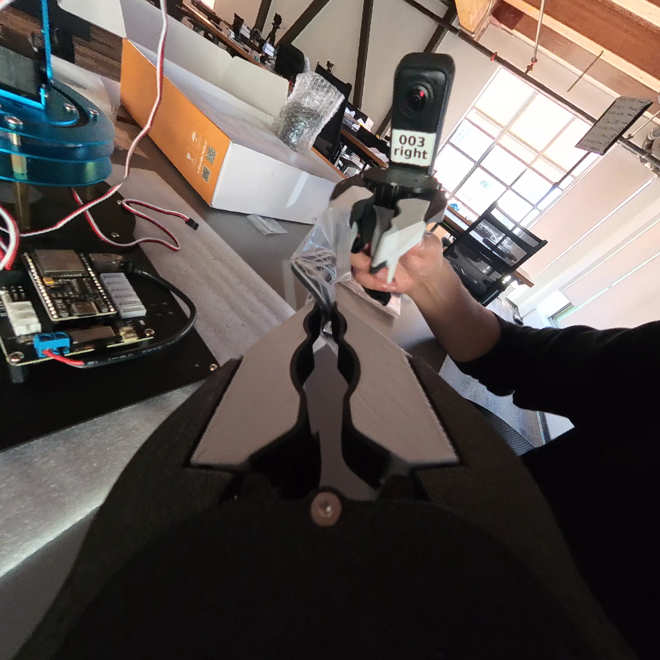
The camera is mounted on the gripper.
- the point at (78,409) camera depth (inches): 5
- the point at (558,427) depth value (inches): 82
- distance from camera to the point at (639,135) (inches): 165
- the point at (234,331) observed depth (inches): 9
